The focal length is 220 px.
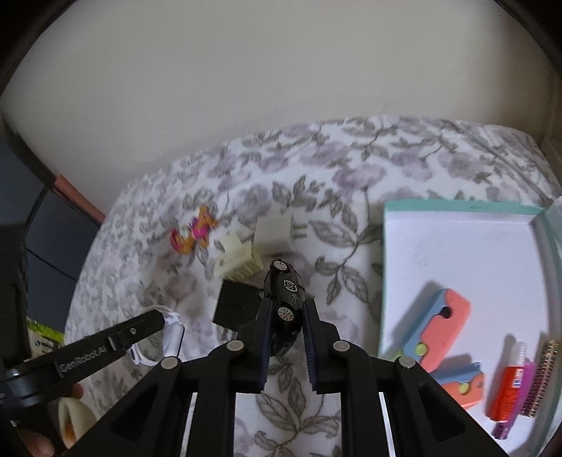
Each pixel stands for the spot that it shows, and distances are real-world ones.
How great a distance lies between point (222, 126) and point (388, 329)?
1.626 ft

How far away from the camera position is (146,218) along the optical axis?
433 mm

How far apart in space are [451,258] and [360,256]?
9.8cm

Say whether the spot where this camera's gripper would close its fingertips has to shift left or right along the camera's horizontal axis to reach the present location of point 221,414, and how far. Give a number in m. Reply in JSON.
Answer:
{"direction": "left", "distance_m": 0.018}

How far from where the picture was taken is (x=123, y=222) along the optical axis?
499mm

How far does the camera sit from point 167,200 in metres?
0.426

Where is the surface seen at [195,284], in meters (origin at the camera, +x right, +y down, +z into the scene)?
(-0.123, 0.050, 0.275)

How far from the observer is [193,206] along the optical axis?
0.367 m

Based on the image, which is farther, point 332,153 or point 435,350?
point 332,153

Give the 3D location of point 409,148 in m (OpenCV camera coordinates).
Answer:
(0.179, -0.143, 0.250)

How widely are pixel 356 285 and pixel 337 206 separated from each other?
9.9cm

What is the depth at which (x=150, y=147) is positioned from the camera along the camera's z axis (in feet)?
1.716

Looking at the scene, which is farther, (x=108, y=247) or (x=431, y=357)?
(x=108, y=247)

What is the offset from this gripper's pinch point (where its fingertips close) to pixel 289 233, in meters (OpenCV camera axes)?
(0.004, -0.051, 0.098)

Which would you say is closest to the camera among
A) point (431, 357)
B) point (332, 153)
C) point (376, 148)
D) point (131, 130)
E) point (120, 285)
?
point (431, 357)

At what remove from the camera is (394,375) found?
6.0 centimetres

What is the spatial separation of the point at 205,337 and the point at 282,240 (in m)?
0.148

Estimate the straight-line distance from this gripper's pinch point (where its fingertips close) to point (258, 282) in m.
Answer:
0.116

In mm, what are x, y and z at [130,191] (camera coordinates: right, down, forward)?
(-549, -199, 605)

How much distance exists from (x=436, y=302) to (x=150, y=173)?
0.776 meters

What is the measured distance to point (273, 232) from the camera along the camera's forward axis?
0.234 m

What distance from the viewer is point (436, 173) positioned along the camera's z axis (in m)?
0.217

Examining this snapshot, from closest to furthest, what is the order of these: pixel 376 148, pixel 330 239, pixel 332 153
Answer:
pixel 330 239 < pixel 376 148 < pixel 332 153

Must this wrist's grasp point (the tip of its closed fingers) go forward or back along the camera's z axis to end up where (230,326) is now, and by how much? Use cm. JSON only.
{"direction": "forward", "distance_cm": 6.9}

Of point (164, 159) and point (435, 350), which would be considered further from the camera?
point (164, 159)

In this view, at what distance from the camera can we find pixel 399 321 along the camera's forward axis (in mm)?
165

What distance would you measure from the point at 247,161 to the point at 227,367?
369 millimetres
